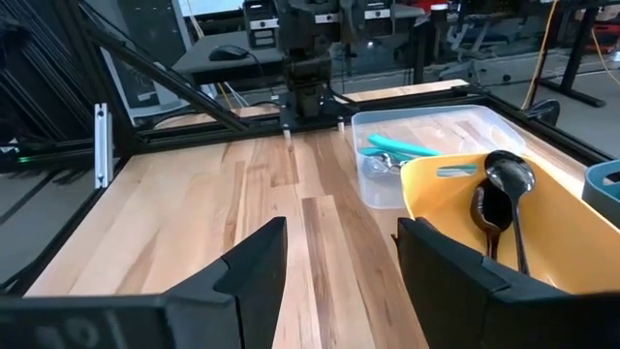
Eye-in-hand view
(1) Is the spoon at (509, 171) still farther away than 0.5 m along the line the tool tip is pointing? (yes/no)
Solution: no
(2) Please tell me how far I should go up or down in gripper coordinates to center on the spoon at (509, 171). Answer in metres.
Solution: Shift 0.054 m down.
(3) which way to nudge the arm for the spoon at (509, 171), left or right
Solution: Right, that's it.
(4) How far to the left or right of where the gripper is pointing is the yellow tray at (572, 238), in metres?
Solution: 0.212 m right.
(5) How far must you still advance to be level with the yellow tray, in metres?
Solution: Roughly 0.140 m.
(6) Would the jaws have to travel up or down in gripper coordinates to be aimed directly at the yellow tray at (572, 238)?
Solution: It's down.
